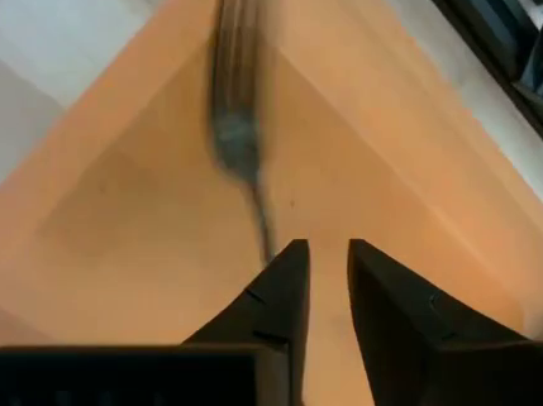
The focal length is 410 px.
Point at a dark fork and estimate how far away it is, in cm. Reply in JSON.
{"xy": [237, 37], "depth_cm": 16.3}
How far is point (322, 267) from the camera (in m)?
0.190
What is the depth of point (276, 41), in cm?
16.8
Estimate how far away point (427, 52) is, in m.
0.193
